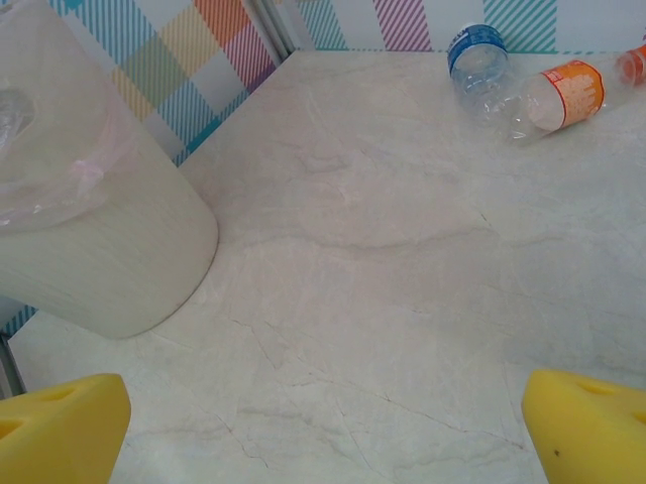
What's the depth to the bin @ (x=100, y=253) (inches)? Format: JSON

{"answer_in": 15.4}

What's the depth to the blue-labelled @ (x=477, y=55) (inches)? Format: JSON

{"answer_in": 17.4}

What's the depth to the surface at (x=170, y=452) (inches)? Format: JSON

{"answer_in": 14.5}

